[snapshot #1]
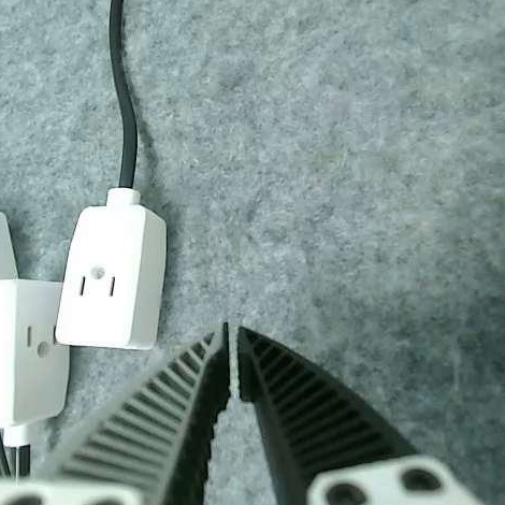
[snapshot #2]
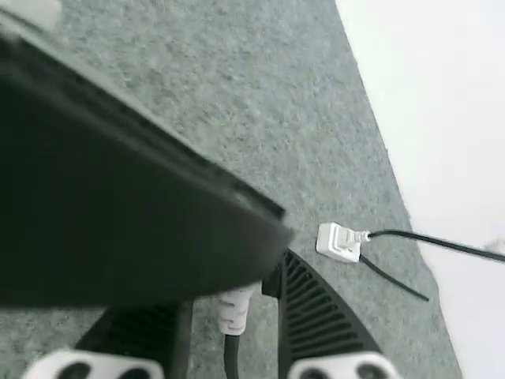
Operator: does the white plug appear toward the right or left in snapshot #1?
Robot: Left
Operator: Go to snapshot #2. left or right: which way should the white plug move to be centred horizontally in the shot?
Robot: Left
